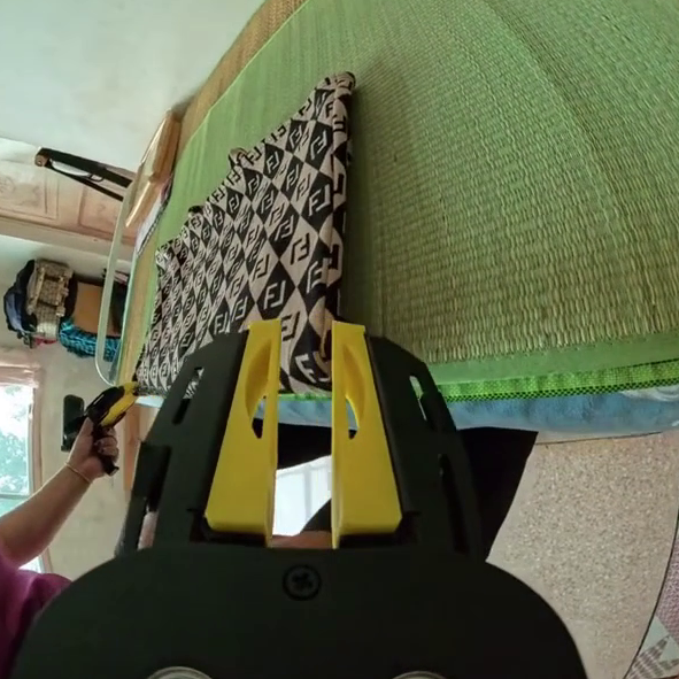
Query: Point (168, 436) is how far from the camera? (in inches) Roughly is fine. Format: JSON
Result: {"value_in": 3}
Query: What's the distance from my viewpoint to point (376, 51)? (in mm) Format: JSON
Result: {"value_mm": 336}
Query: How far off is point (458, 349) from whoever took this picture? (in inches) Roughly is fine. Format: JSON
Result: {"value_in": 9}
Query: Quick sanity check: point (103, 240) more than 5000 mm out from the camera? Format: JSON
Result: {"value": false}
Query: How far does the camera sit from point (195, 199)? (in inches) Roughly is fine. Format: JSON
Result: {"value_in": 30}
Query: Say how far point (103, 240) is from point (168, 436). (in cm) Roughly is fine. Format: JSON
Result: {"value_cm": 300}
